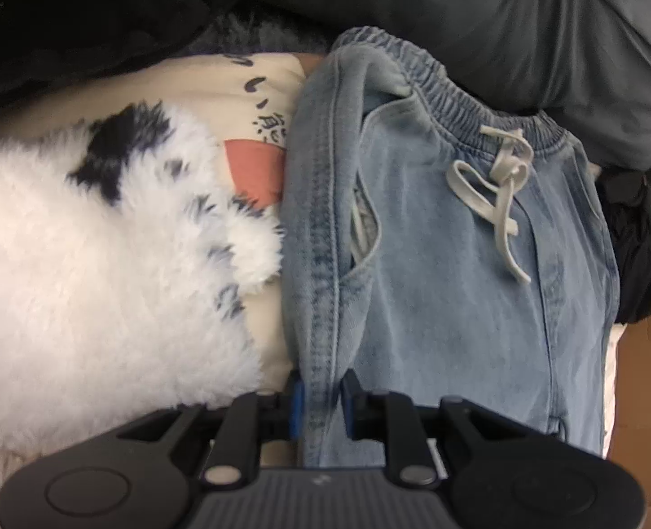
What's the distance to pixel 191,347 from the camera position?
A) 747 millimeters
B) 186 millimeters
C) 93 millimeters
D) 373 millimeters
C) 93 millimeters
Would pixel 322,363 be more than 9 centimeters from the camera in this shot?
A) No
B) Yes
B) Yes
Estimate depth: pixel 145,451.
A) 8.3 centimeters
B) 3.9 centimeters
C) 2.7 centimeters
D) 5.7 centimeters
D) 5.7 centimeters
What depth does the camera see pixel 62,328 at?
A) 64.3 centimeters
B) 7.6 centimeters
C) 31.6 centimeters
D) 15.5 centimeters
B) 7.6 centimeters
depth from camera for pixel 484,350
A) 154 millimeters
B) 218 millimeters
B) 218 millimeters
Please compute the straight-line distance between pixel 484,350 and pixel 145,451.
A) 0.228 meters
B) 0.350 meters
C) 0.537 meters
A) 0.228 meters
